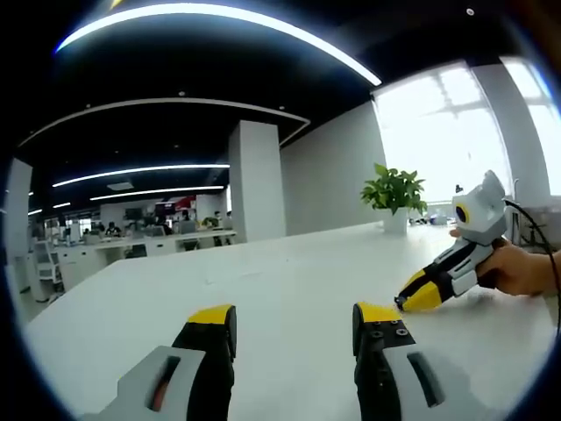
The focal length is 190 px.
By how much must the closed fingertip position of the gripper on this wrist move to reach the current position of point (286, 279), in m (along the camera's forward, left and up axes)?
(0.232, 0.003, -0.065)

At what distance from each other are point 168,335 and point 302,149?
155.24 inches

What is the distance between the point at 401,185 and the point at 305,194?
2.979 metres

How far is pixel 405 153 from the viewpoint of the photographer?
1.955 meters

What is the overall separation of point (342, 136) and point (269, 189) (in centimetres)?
152.2

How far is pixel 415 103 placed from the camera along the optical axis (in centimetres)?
163.8

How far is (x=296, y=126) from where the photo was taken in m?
3.450

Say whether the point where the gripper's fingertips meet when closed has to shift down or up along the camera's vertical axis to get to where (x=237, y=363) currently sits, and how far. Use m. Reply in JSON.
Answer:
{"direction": "down", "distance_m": 0.072}

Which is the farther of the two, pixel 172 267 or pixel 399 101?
pixel 399 101

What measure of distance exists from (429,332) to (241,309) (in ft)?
0.763

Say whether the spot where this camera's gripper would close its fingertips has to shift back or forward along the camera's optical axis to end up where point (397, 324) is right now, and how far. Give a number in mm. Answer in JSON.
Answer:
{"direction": "back", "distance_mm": 53}

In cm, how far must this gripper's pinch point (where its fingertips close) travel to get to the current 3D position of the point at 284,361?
6.8

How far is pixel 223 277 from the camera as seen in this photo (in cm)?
38.3

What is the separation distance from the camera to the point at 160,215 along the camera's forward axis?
13.428ft

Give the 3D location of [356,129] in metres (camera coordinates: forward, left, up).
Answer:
(2.549, -1.061, 1.451)

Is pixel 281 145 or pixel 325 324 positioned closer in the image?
pixel 325 324

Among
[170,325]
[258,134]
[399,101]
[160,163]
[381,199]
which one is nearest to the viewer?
[170,325]

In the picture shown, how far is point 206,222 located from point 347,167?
152.28 inches

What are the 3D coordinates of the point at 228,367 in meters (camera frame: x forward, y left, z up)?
(0.053, 0.024, -0.058)

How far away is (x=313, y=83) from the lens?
2.181 meters

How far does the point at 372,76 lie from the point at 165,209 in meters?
5.278

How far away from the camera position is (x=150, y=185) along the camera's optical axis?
4.335 metres

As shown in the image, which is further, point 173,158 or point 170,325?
point 173,158

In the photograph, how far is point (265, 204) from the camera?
9.603 feet

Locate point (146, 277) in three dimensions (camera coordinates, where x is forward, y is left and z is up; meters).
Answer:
(0.352, 0.360, -0.142)

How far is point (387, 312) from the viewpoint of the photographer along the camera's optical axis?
8.6 cm

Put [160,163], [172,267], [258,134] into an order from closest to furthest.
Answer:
[172,267], [258,134], [160,163]
